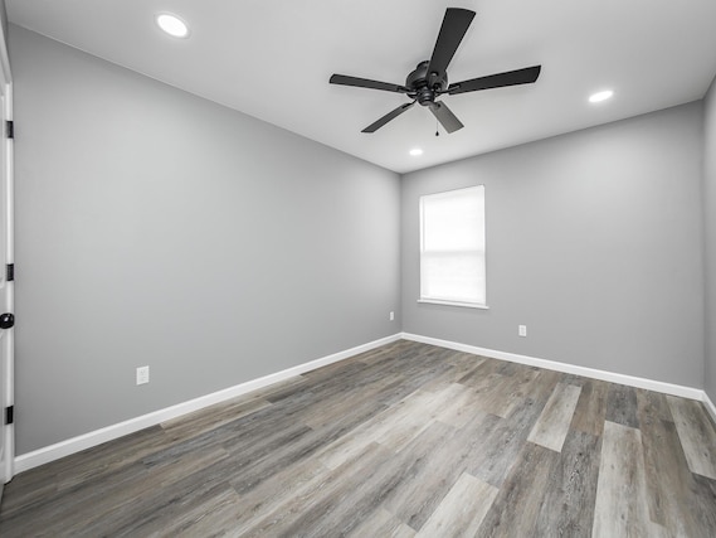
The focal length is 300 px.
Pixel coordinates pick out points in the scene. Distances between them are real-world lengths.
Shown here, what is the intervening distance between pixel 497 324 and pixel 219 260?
10.4 ft

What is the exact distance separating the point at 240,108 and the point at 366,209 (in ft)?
6.25

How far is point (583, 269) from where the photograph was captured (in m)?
3.11

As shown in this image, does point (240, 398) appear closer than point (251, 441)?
No

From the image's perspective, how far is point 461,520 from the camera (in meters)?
1.39

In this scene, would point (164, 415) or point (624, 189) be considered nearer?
point (164, 415)

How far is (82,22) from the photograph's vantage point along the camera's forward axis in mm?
1697

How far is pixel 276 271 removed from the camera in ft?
9.74

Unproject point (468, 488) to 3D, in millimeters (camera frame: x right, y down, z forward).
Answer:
(584, 1157, 1588)

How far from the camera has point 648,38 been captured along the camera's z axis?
186 cm

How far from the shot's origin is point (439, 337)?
4189mm

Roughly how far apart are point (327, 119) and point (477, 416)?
289 cm

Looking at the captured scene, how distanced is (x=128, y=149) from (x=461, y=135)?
299 cm

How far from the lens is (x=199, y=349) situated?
2.43 metres

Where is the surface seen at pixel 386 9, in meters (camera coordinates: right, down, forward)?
(0.16, -1.42, 1.64)

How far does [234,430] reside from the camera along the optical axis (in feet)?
7.00

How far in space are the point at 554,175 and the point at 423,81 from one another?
221 cm

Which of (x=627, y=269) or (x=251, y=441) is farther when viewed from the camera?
(x=627, y=269)

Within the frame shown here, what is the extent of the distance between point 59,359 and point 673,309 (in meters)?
4.71

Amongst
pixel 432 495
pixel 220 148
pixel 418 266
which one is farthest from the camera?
pixel 418 266

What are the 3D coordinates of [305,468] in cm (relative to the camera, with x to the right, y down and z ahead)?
(-31, 116, 174)

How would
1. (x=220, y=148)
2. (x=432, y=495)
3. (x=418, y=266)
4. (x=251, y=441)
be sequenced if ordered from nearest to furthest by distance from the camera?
(x=432, y=495)
(x=251, y=441)
(x=220, y=148)
(x=418, y=266)

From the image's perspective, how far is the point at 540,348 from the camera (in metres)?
3.37
